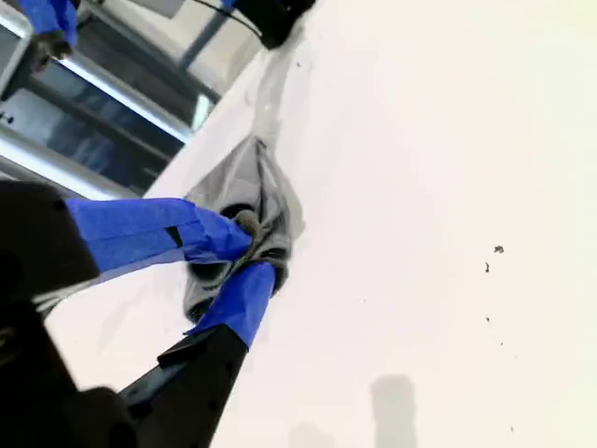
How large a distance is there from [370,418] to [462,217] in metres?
0.097

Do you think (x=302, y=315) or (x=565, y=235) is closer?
(x=565, y=235)

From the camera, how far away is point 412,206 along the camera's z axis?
0.726 ft

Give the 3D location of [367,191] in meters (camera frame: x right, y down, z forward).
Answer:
(0.040, -0.019, 0.255)

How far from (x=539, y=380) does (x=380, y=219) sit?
11.3 centimetres

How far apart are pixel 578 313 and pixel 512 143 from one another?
3.55 inches

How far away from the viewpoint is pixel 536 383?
0.458 ft

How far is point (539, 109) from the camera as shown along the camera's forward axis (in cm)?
20.0

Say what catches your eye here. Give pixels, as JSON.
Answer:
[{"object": "towel", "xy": [260, 190]}]

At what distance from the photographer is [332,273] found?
0.236 metres

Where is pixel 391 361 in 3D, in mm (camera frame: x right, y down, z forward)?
(38, 59, 181)

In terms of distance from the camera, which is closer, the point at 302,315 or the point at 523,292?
the point at 523,292

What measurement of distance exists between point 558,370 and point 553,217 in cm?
5.9

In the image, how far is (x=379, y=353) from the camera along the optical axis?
0.187 metres

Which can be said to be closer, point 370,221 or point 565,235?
point 565,235

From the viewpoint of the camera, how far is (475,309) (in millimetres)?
168

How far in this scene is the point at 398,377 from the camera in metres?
0.175

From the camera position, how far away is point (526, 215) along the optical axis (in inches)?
6.88
